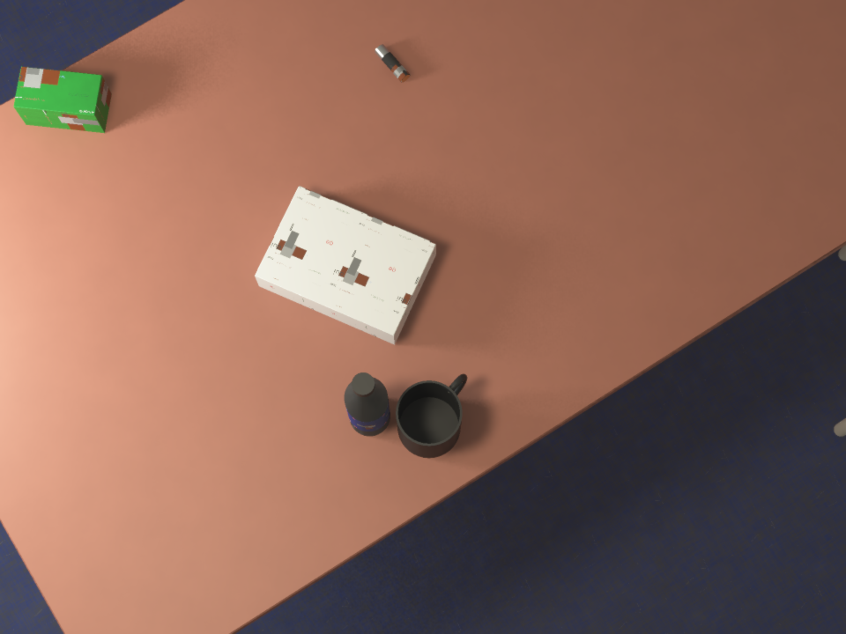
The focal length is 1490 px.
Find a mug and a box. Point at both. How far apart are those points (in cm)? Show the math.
Mug: pixel (430, 416), depth ≈ 216.9 cm
Box: pixel (63, 99), depth ≈ 222.0 cm
Difference in the image plane ≈ 71.9 cm
Depth difference = 222.0 - 216.9 = 5.1 cm
Straight-line distance = sqrt(difference in the image plane^2 + depth difference^2) = sqrt(71.9^2 + 5.1^2) = 72.1 cm
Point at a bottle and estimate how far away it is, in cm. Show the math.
Position in the image: (367, 405)
Opposite edges: (346, 407), (388, 401)
Size in the image = sqrt((388 - 346)^2 + (407 - 401)^2) = 42 px
Actual size ≈ 5.7 cm
Distance from the camera = focal length * actual size / size in the image = 1490 * 5.7 / 42 = 202.2 cm
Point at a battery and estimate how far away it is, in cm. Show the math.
Position in the image: (392, 62)
Opposite edges: (378, 47), (406, 79)
Size in the image = sqrt((406 - 378)^2 + (79 - 47)^2) = 43 px
Actual size ≈ 6.8 cm
Distance from the camera = focal length * actual size / size in the image = 1490 * 6.8 / 43 = 235.6 cm
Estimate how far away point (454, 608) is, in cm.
300.1
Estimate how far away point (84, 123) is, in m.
2.254
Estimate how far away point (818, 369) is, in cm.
312.0
